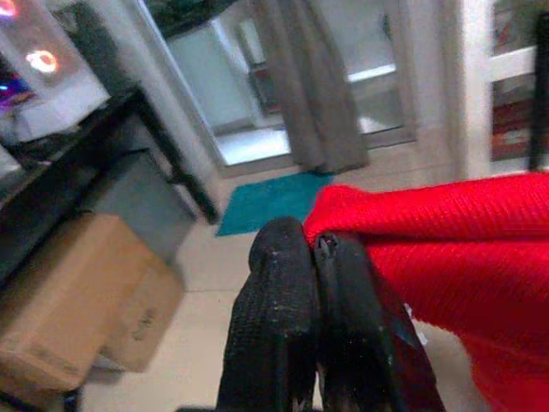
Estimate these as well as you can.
Does the red cloth at x=445, y=241 sit beyond the 5 in mark from the camera? (yes/no) No.
Report the point-to-point distance between the spot at x=21, y=82 and the red cloth at x=445, y=241. Give it in inches. Just the number. 43.6
Would you say the spot at x=300, y=43 lies more than 34 in from where the camera is? (yes/no) Yes.
Find the depth of the spot at x=1, y=106. Give it in inches. Just the number. 36.6
